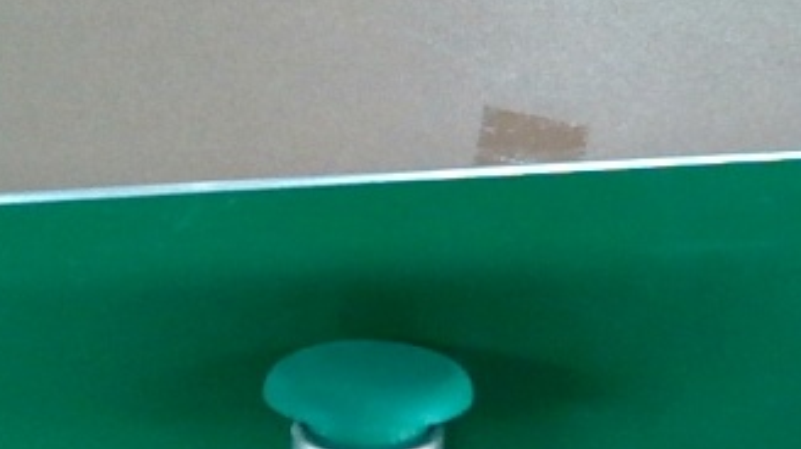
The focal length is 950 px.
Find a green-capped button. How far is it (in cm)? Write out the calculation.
Position in the image: (362, 396)
Opposite edges: (264, 396), (472, 396)
Size in pixels = 472 - 264 = 208 px
Real size ≈ 4.0 cm
Depth = focal length · real size / size in pixels = 950 · 4.0 / 208 = 18.3 cm
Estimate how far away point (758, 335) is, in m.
0.189
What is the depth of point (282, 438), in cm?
19.6
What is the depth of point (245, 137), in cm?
26.4
